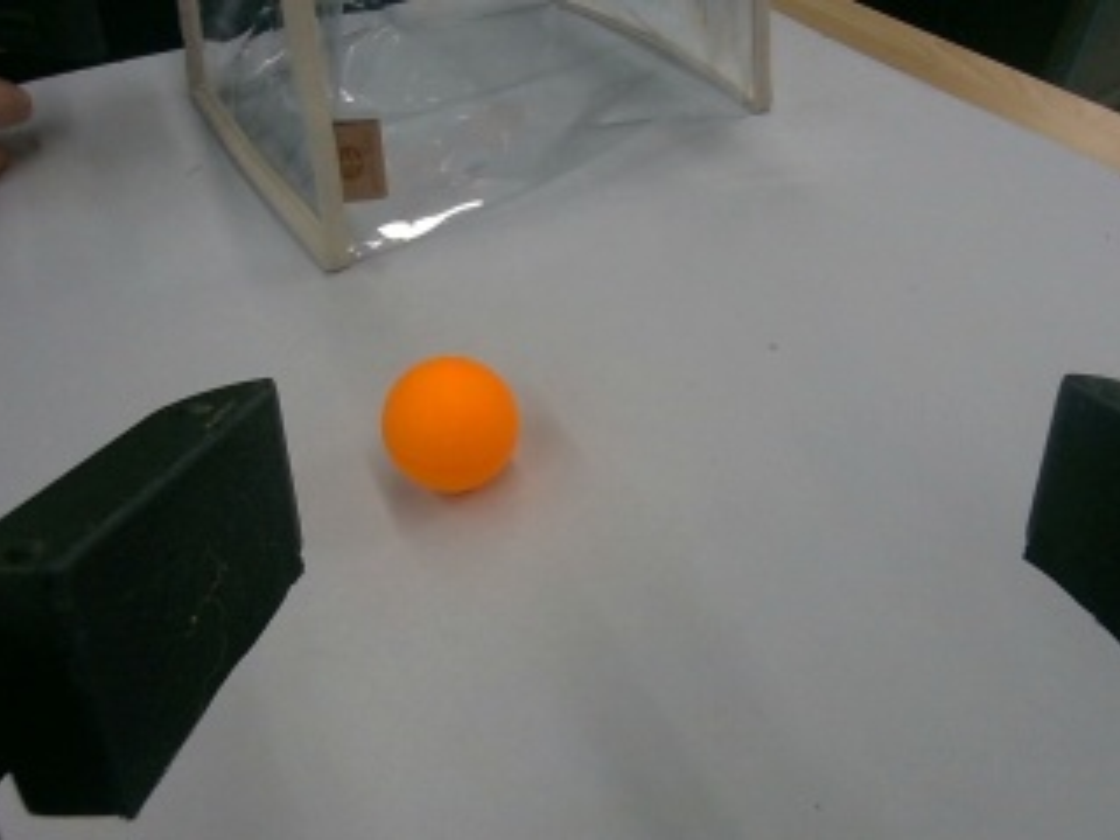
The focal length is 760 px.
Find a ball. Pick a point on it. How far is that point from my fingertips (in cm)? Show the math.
Where the fingertips would meet: at (667, 478), depth ≈ 11.2 cm
Ball: at (449, 425), depth ≈ 21.2 cm
Ahead = object depth - fingertip depth = 21.2 - 11.2 = 10.0 cm
Right of the fingertips ≈ -5.2 cm
Down from the fingertips ≈ -0.7 cm
Straight-line distance = √(ahead² + right² + down²) = √(10.0² + (-5.2)² + (-0.7)²) = 11.3 cm
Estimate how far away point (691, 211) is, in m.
0.334
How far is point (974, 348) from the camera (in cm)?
27.2
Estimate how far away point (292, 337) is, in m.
0.283
